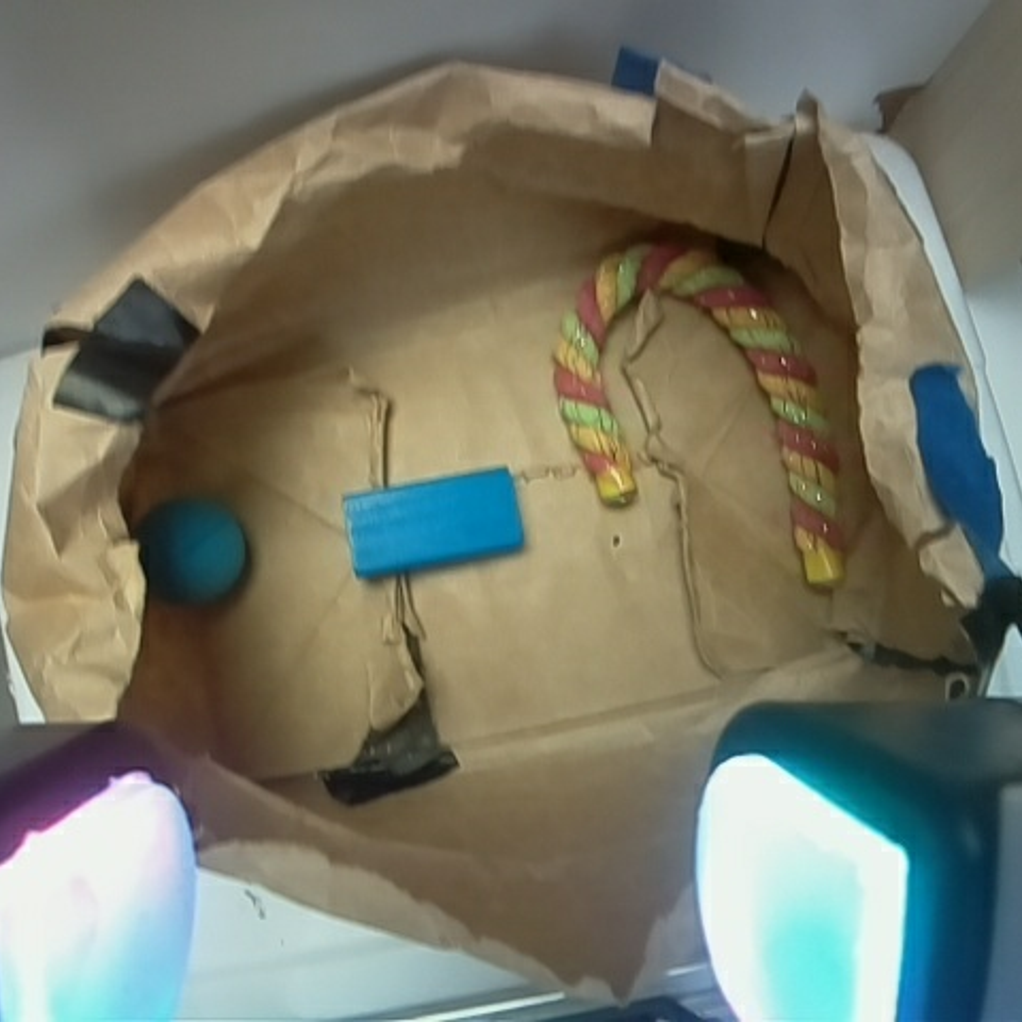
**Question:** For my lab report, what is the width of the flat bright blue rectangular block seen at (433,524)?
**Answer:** 3.2 cm

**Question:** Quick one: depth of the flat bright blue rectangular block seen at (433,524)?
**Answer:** 25.5 cm

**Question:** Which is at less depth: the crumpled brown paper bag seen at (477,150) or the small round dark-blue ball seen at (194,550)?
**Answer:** the crumpled brown paper bag

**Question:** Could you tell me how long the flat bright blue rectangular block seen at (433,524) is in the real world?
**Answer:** 6.4 cm

